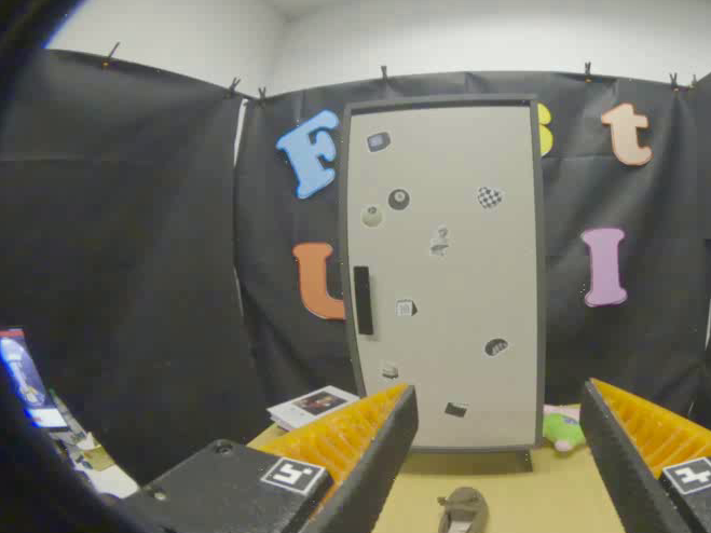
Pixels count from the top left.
As for the tall grey shoe cabinet at column 442, row 274 and the booklet at column 313, row 406, the farther away is the booklet.
The spot at pixel column 703, row 370 appears at a camera distance of 74 cm.
In camera coordinates, the spot at pixel column 696, row 415 has a depth of 74 cm.
The booklet at column 313, row 406 and the tall grey shoe cabinet at column 442, row 274 sit about 71 cm from each other.
The camera's distance to the spot at pixel column 443, row 273 comes out to 56 cm.
The spot at pixel column 254, row 94 lies at roughly 147 cm from the camera.
